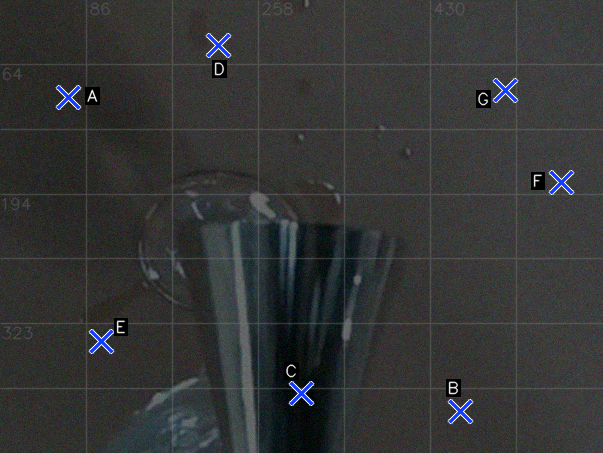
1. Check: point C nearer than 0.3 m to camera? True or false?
True
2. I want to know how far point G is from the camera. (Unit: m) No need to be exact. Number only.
0.33
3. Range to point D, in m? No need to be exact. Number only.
0.32
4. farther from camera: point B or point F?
point B
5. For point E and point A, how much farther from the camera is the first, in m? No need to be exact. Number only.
0.06
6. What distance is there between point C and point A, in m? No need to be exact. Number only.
0.21
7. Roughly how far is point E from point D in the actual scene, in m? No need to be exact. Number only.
0.15
